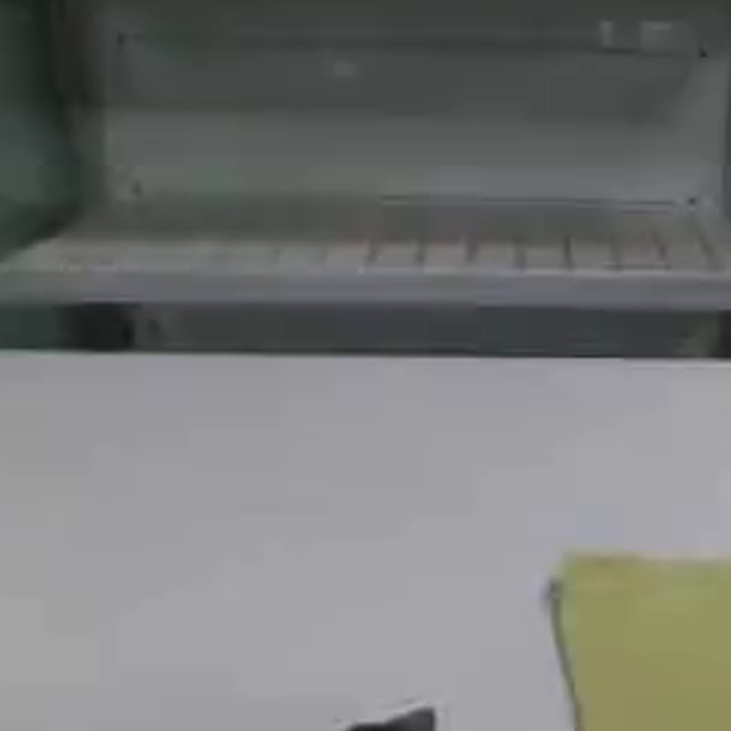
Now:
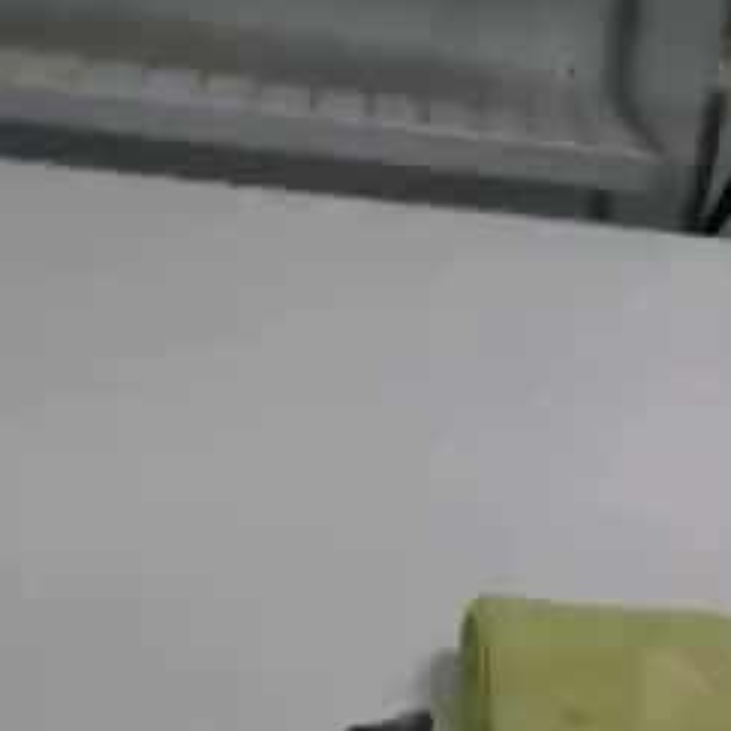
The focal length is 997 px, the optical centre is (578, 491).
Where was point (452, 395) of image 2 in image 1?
[638, 527]
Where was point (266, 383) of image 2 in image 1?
[488, 529]
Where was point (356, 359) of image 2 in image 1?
[555, 502]
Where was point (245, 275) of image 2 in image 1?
[454, 436]
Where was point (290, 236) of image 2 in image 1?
[483, 397]
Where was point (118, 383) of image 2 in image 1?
[377, 537]
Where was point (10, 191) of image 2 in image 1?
[260, 380]
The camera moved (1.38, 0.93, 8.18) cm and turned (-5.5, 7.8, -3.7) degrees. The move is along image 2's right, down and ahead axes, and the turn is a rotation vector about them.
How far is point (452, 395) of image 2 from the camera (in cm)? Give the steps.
In image 1: (638, 527)
Lens distortion: small
Corrected for the turn = (638, 527) rotated by (5.5, -7.8, 3.7) degrees = (503, 431)
Parallax in x = 503 - 452 = 51 px
Pixels from centre = 503 - 578 = -75 px
Depth = (focal length * move right - pixels from centre * move ahead) / parallax = (997 * 1.38 - (-75) * 8.18) / 51 = (1375.86 - (-613.5)) / 51 = 1989.36 / 51 = 39.0 cm
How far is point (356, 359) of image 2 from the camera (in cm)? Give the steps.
In image 1: (555, 502)
Lens distortion: small
Corrected for the turn = (555, 502) rotated by (5.5, -7.8, 3.7) degrees = (420, 400)
Parallax in x = 420 - 356 = 64 px
Pixels from centre = 420 - 578 = -158 px
Depth = (focal length * move right - pixels from centre * move ahead) / parallax = (997 * 1.38 - (-158) * 8.18) / 64 = (1375.86 - (-1292.44)) / 64 = 2668.3 / 64 = 41.7 cm
